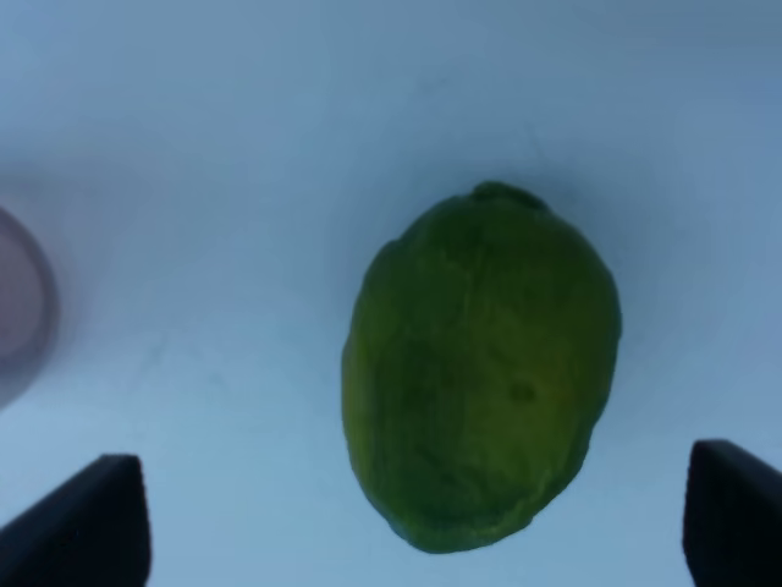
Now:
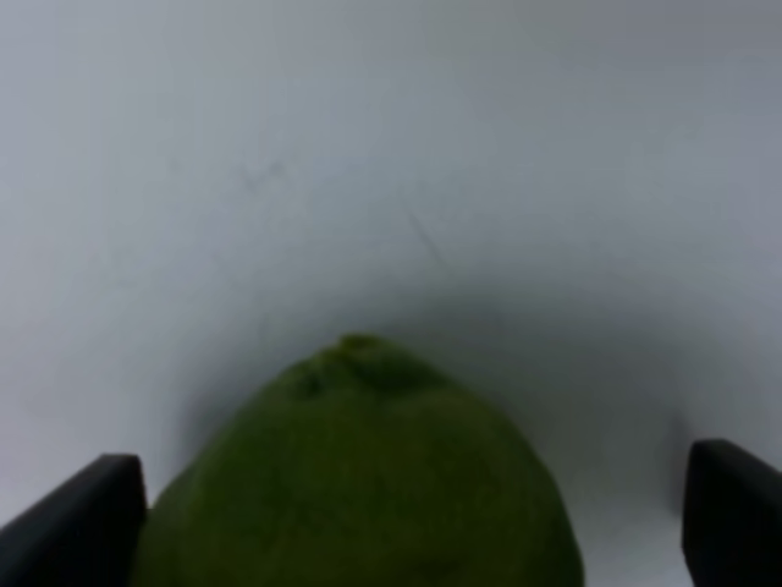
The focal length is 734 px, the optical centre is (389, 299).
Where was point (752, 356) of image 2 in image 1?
[719, 237]
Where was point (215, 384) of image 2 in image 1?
[372, 214]
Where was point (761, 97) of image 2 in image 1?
[749, 72]
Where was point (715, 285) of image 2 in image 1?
[703, 188]
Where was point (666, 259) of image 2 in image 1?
[675, 168]
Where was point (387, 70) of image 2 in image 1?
[518, 20]
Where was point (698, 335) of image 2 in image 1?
[687, 219]
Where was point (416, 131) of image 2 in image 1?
[530, 63]
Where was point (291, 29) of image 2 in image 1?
out of view
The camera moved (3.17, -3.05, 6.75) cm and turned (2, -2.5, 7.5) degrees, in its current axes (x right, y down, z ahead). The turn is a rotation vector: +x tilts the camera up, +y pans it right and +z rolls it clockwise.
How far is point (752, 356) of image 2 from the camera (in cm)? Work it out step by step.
Same point in image 1: (719, 237)
Lens distortion: small
Without the rotation = (719, 237) rotated by (-2, 2.5, -7.5) degrees = (747, 216)
Shift in y = 216 - 356 = -140 px
Pixels from centre = 216 - 299 = -83 px
Depth = (focal length · move down - pixels from centre · move ahead) / shift = (734 · (-3.05) - (-83) · 6.75) / (-140) = (-2238.7 - (-560.25)) / (-140) = -1678.45 / (-140) = 12.0 cm
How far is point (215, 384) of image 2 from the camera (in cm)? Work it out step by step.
Same point in image 1: (372, 214)
Lens distortion: small
Without the rotation = (372, 214) rotated by (-2, 2.5, -7.5) degrees = (395, 241)
Shift in x = 395 - 215 = 180 px
Pixels from centre = 395 - 389 = 6 px
Depth = (focal length · move right - pixels from centre · move ahead) / shift = (734 · 3.17 - 6 · 6.75) / 180 = (2326.78 - 40.5) / 180 = 2286.28 / 180 = 12.7 cm
